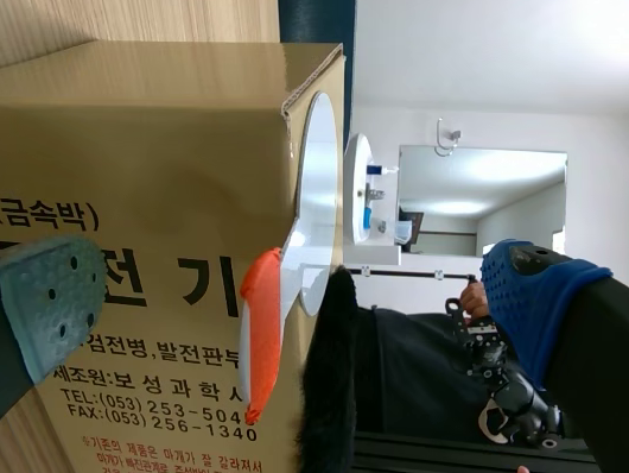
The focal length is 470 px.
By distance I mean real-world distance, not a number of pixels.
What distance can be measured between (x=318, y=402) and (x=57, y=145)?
0.106 m

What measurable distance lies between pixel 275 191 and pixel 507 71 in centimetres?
236.1

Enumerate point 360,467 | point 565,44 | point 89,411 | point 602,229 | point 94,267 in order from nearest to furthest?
point 94,267
point 89,411
point 360,467
point 565,44
point 602,229

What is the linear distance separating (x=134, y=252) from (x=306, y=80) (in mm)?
68

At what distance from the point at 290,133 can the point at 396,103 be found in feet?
8.754

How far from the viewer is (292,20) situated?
52.0 cm

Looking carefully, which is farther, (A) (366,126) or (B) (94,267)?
(A) (366,126)

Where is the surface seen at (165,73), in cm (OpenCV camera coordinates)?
(-4.5, -4.9, 14.3)

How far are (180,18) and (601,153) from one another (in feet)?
9.026

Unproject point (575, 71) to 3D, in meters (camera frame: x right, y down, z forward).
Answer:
(1.194, -0.755, 2.065)

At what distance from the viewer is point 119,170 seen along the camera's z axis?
11.8 cm

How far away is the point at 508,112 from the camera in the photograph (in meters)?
2.563

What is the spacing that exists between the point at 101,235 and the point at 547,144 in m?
2.783

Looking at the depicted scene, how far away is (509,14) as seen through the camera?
1714 mm

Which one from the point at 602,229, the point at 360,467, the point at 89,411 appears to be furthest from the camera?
the point at 602,229

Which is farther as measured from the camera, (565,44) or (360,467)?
(565,44)

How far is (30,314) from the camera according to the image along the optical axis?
84mm

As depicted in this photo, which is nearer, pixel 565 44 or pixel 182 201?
pixel 182 201

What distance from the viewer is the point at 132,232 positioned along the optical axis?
127mm

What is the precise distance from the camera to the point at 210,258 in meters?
0.127

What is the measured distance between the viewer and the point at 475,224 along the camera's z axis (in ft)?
9.567

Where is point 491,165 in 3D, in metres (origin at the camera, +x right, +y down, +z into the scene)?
(1.029, -0.410, 2.649)

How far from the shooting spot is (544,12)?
5.489 ft
